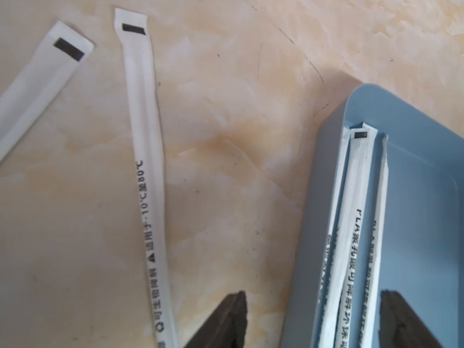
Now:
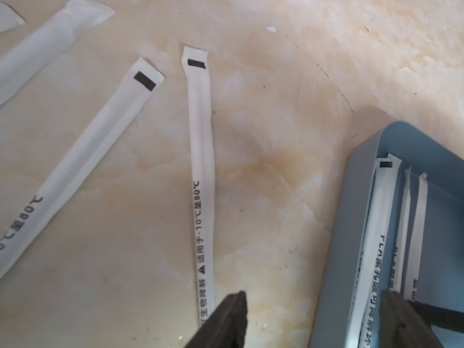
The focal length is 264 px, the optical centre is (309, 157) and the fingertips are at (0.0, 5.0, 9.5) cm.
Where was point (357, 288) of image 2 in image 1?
[333, 266]
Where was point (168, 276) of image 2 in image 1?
[113, 268]
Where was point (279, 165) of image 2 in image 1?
[240, 141]
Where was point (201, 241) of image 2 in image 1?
[149, 226]
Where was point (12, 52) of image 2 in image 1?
out of view
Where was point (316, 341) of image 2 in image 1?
[291, 325]
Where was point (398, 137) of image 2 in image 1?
[374, 105]
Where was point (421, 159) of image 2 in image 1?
[399, 128]
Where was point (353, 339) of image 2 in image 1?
[331, 319]
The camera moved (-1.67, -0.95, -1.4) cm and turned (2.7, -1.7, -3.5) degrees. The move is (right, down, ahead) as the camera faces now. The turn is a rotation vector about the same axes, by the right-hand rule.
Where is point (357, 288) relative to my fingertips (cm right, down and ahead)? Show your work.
Match in image 1: (333, 266)
Lens distortion: small
Corrected for the turn = (333, 266) rotated by (-2.7, 1.7, 3.5) degrees = (334, 283)
Shift in x = 334 - 357 = -23 px
Pixels from centre = 334 - 309 = 25 px
Depth = (focal length * move right - pixels from centre * move ahead) / shift = (264 * (-1.67) - 25 * (-1.4)) / (-23) = (-440.88 - (-35)) / (-23) = -405.88 / (-23) = 17.6 cm
Right of the camera: about 3.2 cm
Down from the camera: about 8.3 cm
Offset = (right, down, depth) - fingertips = (3.2, 8.3, 17.6) - (0.0, 5.0, 9.5) = (3.2, 3.3, 8.1) cm
Is that point where the fingertips would close? no
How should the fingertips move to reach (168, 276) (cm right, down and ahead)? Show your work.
Match in image 1: (113, 268)
Lens distortion: small
Corrected for the turn = (113, 268) rotated by (-2.7, 1.7, 3.5) degrees = (114, 268)
Shift in x = 114 - 168 = -54 px
Pixels from centre = 114 - 309 = -195 px
Depth = (focal length * move right - pixels from centre * move ahead) / shift = (264 * (-1.67) - (-195) * (-1.4)) / (-54) = (-440.88 - 273) / (-54) = -713.88 / (-54) = 13.2 cm
Right of the camera: about -7.1 cm
Down from the camera: about 5.6 cm
Offset = (right, down, depth) - fingertips = (-7.1, 5.6, 13.2) - (0.0, 5.0, 9.5) = (-7.1, 0.6, 3.7) cm
Is that point where the fingertips would close? no
